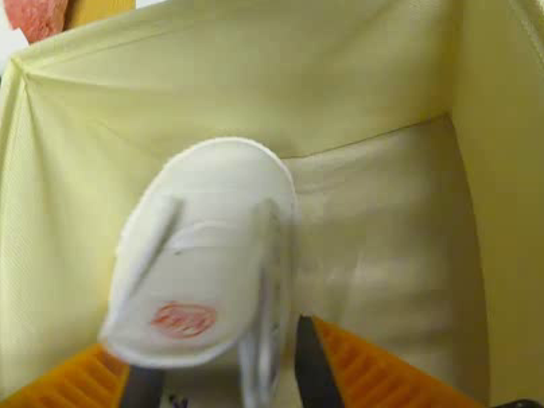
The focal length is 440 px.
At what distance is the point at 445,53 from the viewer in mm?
188

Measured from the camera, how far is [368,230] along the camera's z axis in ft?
0.849

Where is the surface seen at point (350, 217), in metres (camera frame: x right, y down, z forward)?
(0.048, 0.010, 0.264)

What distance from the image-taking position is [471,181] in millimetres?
232

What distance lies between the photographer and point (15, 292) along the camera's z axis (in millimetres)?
141

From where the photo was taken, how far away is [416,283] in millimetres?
242

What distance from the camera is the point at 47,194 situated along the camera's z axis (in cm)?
17.1

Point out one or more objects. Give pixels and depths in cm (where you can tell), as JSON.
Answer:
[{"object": "open fabric storage box", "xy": [540, 100], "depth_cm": 11.4}, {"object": "white shoe", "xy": [201, 286]}]

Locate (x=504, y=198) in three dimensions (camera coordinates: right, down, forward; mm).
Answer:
(103, 0, 176)

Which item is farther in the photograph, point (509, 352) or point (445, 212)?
point (445, 212)

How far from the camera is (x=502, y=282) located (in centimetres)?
19.2

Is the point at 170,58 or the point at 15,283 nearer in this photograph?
the point at 15,283

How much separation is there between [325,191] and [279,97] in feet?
0.278

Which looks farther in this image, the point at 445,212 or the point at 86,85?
the point at 445,212

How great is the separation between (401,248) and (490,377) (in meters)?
0.105

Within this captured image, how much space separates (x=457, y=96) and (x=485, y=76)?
2.27 inches

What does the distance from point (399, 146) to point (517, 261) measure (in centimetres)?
12.0

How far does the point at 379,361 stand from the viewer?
0.384 ft
